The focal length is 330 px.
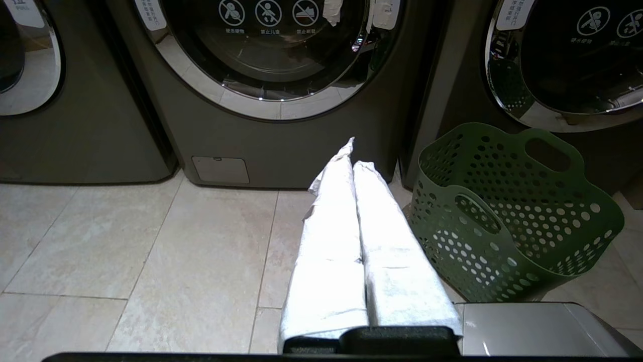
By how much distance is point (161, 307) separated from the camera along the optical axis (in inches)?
33.21

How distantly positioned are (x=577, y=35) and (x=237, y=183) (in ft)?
3.083

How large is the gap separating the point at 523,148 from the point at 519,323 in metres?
0.422

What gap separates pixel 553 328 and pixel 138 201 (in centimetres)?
113.0

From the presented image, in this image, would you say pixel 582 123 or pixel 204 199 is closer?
pixel 582 123

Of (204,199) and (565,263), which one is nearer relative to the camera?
(565,263)

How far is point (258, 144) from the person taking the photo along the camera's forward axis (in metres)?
0.933

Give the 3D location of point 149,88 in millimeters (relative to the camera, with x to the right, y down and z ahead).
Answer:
(-426, -241, 814)

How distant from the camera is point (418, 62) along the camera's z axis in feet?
2.524

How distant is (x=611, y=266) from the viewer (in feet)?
2.965

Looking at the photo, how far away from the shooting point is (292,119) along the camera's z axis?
854 mm

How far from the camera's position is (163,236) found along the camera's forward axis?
3.226 ft

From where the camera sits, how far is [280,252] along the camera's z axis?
943 mm

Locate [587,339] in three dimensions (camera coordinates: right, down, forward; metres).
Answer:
(0.437, 0.252, 0.532)

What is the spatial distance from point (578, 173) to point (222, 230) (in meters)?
0.918

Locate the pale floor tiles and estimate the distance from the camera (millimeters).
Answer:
(151, 251), 950 millimeters

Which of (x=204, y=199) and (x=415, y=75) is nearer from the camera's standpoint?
(x=415, y=75)

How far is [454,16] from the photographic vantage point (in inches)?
26.44
